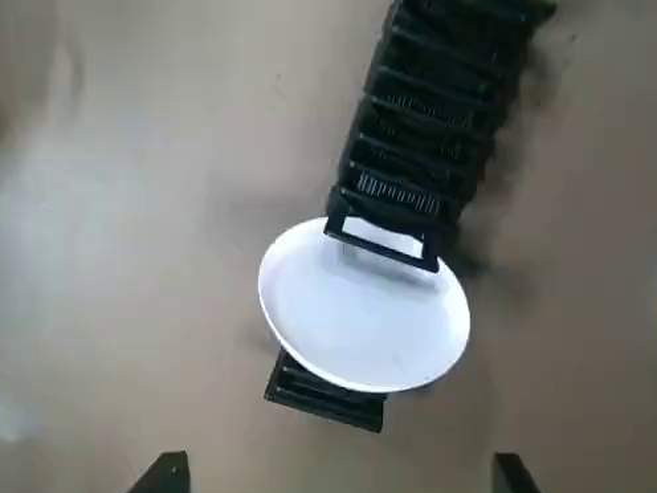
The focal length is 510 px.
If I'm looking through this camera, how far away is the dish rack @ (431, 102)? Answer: Close to 43.6 centimetres.
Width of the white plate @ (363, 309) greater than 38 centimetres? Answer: nope
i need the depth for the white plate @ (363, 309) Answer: Its depth is about 45.3 centimetres.
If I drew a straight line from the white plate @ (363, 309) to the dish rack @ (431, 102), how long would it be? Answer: It's about 18.7 centimetres.
